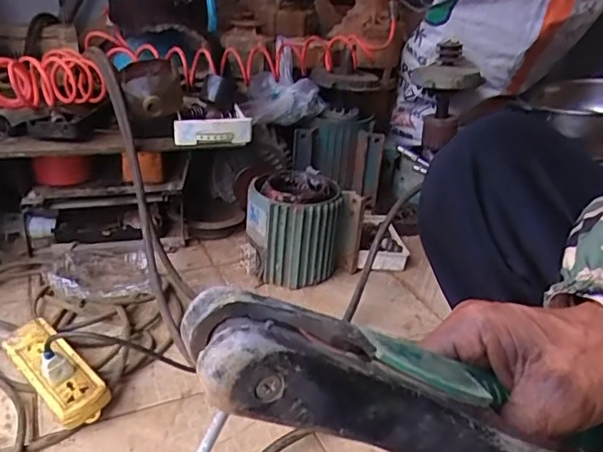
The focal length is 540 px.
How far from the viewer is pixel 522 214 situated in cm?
37.6

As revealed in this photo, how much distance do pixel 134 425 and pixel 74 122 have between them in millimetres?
494

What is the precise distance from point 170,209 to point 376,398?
2.768ft

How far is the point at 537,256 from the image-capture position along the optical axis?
36.4 cm

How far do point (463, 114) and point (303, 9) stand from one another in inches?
20.72

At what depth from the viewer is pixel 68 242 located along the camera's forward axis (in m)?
0.941

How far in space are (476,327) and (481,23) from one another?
1053 mm

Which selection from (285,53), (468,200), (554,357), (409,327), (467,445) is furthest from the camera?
(285,53)

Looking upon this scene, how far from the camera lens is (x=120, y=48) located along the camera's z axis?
100.5 centimetres

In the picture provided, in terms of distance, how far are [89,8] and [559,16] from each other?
1291 millimetres

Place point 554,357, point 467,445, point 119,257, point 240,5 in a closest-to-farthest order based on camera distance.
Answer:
point 467,445 → point 554,357 → point 119,257 → point 240,5

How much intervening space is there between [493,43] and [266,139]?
547 millimetres

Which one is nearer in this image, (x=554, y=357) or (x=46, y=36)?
(x=554, y=357)

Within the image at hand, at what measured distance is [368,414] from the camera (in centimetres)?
19.1

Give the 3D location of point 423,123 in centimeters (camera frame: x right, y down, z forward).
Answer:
(28.1, -23.7, 123.8)

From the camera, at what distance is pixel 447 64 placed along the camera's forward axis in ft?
3.680

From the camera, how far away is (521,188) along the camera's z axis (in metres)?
0.383

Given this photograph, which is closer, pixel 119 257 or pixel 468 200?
pixel 468 200

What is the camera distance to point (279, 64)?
111.1 cm

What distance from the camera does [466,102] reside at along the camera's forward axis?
119.8 centimetres

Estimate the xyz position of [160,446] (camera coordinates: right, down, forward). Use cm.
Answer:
(-15.9, 25.0, 60.6)

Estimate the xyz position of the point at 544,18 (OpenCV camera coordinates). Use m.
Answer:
(0.525, -0.447, 1.158)

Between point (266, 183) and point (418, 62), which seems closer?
point (266, 183)
